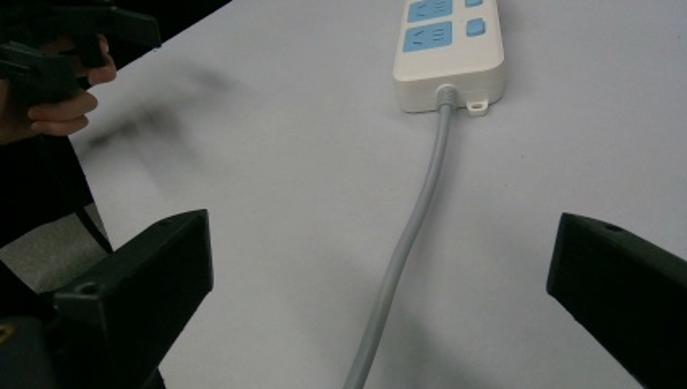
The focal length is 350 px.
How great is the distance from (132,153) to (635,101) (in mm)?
402

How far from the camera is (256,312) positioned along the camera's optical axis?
19.2cm

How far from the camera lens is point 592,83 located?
216mm

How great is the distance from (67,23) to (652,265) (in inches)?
15.57

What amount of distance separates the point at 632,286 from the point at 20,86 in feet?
1.39

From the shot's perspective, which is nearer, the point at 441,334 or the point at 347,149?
the point at 441,334

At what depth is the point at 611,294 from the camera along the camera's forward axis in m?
0.07

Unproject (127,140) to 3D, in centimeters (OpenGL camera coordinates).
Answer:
(-22.6, 5.7, -36.7)

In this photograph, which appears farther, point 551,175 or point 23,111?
point 23,111

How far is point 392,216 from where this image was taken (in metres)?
0.20

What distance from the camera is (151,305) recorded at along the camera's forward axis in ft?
0.22

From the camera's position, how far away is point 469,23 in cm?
24.7

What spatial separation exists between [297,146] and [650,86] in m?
0.22

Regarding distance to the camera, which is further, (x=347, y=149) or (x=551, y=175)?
(x=347, y=149)

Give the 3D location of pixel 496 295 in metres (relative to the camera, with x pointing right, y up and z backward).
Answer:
(0.069, -0.046, -0.158)

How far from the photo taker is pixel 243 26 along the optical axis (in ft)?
1.51

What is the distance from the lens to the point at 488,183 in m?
0.20

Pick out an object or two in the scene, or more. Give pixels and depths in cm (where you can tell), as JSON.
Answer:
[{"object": "strip", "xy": [449, 44], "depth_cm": 24.0}, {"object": "cable", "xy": [405, 250]}]
